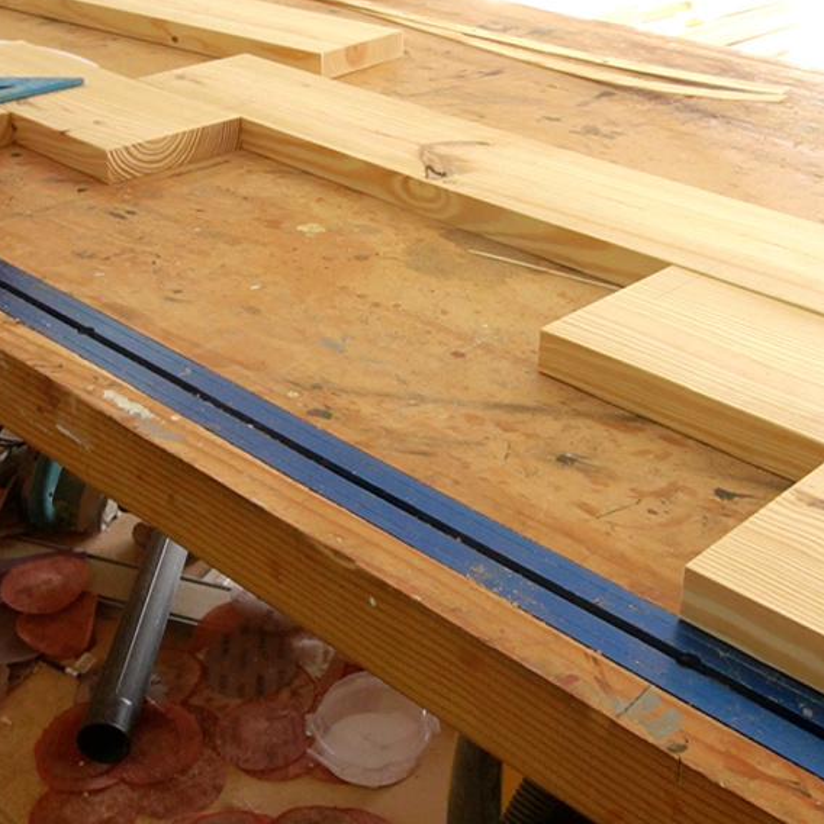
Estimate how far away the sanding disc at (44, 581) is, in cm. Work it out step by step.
Edge pixels: (0, 596), (91, 574)
True size ≈ 17.5 cm
Size in pixels = √((91 - 0)² + (596 - 574)²) = 94 px
Focal length ≈ 1130 px
Depth = focal length · true size / size in pixels = 1130 · 17.5 / 94 = 210.4 cm
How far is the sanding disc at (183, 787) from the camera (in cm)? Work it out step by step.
Edge pixels: (139, 815), (225, 767)
True size ≈ 15.1 cm
Size in pixels = √((225 - 139)² + (815 - 767)²) = 98 px
Depth = focal length · true size / size in pixels = 1130 · 15.1 / 98 = 174.1 cm
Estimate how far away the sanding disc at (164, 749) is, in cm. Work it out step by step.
Edge pixels: (115, 765), (195, 764)
True size ≈ 12.7 cm
Size in pixels = √((195 - 115)² + (765 - 764)²) = 80 px
Depth = focal length · true size / size in pixels = 1130 · 12.7 / 80 = 179.4 cm
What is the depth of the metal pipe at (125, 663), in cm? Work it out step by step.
Edge pixels: (170, 539), (95, 762)
True size ≈ 37.6 cm
Size in pixels = √((170 - 95)² + (762 - 539)²) = 235 px
Depth = focal length · true size / size in pixels = 1130 · 37.6 / 235 = 180.8 cm
